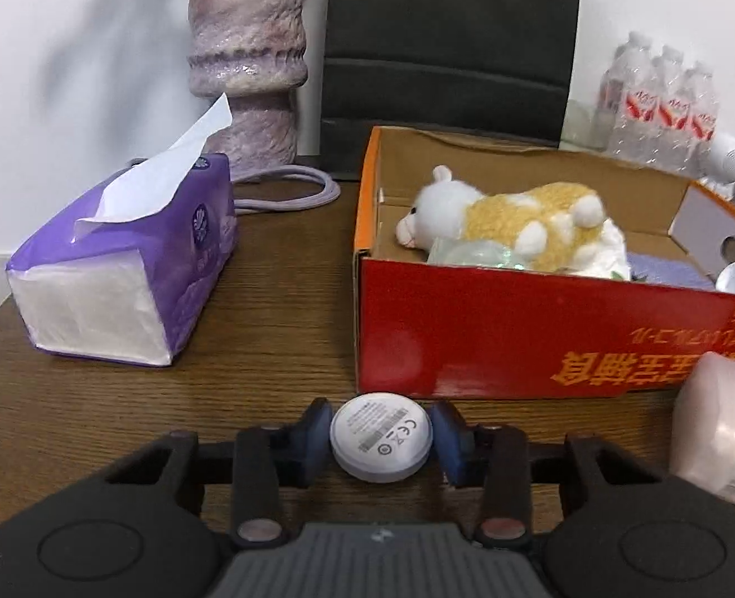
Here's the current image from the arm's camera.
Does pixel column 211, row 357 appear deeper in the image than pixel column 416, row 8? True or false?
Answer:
False
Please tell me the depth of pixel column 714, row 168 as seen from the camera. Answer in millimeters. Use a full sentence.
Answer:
Along the camera's viewing axis, pixel column 714, row 168 is 443 mm out.
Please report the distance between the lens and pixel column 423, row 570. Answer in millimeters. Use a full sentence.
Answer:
In this image, the depth of pixel column 423, row 570 is roughly 49 mm.
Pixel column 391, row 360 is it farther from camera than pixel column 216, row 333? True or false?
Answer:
False
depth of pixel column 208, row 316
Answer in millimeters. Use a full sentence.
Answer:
From the look of it, pixel column 208, row 316 is 228 mm from the camera.
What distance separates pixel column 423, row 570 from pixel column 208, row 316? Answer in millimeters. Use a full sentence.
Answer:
distance from pixel column 423, row 570 to pixel column 208, row 316 is roughly 206 mm
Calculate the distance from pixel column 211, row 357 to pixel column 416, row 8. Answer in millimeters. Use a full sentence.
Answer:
The real-world distance between pixel column 211, row 357 and pixel column 416, row 8 is approximately 359 mm.
